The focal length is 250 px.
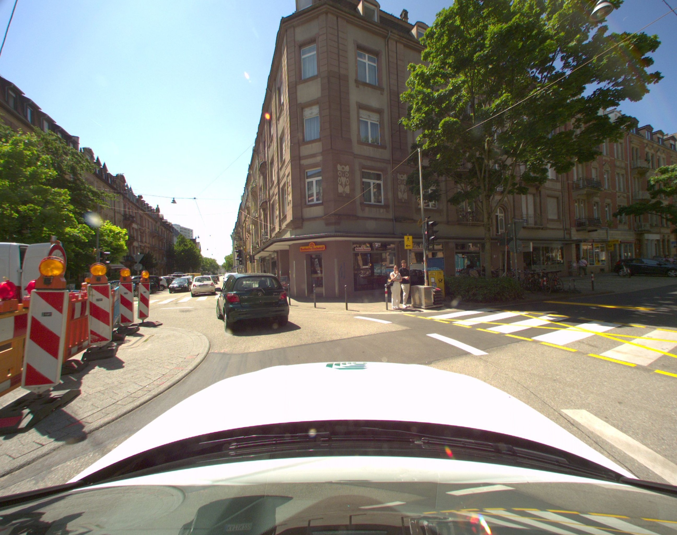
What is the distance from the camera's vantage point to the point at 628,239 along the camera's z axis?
27877mm

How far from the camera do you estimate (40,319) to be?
10.3 ft

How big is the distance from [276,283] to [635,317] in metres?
9.85

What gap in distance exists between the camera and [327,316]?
8.53 meters

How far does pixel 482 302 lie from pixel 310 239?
8222 millimetres

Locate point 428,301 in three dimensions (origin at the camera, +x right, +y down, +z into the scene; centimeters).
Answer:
(328, 137, 978)

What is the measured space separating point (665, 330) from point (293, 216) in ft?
46.0

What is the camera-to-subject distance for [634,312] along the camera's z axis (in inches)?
284

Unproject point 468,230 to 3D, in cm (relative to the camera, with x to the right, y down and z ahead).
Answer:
(896, -254, 1815)

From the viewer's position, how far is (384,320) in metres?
7.35

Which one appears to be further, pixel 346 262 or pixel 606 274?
pixel 606 274

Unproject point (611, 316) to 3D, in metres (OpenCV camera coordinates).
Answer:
(7.19, 1.34, 6.77)

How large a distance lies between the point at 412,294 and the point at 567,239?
19.6 m

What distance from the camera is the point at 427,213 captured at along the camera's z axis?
16.6 m

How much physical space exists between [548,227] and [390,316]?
2216 centimetres

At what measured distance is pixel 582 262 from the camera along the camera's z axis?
68.2 ft

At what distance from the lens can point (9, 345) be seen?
8.83 ft

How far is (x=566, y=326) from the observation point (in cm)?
628

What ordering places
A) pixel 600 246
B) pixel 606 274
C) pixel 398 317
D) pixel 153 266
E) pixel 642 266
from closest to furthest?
pixel 398 317 < pixel 642 266 < pixel 606 274 < pixel 600 246 < pixel 153 266

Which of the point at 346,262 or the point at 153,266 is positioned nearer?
the point at 346,262

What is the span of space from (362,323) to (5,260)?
10.3m

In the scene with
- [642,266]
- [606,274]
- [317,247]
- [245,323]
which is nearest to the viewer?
[245,323]

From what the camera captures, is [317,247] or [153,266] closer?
[317,247]
